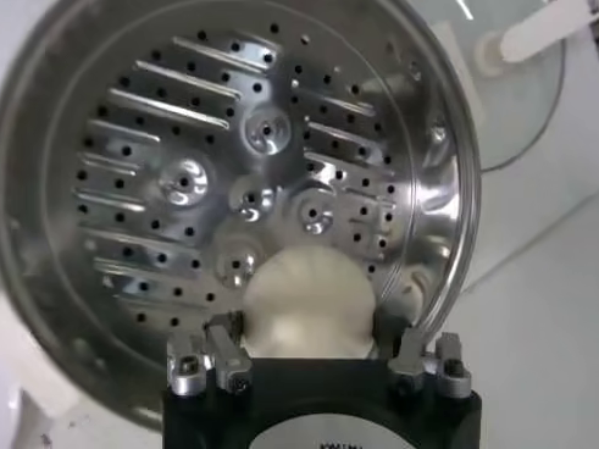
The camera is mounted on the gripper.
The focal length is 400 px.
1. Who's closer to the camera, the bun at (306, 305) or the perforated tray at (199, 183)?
the bun
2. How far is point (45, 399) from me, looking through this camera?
about 0.232 metres
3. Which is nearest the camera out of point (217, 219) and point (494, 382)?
point (217, 219)
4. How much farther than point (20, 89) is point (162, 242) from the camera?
about 0.097 metres
